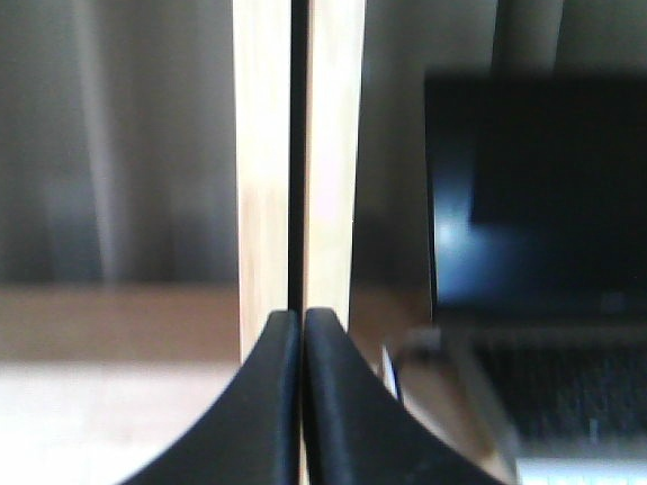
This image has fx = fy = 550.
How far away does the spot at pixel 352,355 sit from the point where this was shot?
104 mm
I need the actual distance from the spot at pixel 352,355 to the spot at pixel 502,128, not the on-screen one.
395 mm
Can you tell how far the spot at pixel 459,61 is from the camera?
549 mm
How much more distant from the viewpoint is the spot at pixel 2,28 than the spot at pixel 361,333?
72 mm
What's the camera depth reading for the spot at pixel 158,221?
596 mm
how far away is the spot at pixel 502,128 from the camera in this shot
455 mm
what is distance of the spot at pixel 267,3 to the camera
203 mm
